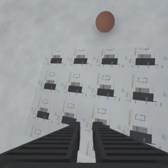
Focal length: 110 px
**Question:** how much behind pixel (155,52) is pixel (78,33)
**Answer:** Around 75 millimetres.

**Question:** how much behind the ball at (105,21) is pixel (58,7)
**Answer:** Around 111 millimetres.

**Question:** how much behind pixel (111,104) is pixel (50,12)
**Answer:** Around 127 millimetres.

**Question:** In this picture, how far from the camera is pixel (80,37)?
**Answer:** Around 276 millimetres.

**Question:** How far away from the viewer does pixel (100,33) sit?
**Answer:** Around 259 millimetres.

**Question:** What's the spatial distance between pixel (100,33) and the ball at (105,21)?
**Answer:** Around 39 millimetres.

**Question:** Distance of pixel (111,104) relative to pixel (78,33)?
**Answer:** Around 189 millimetres.

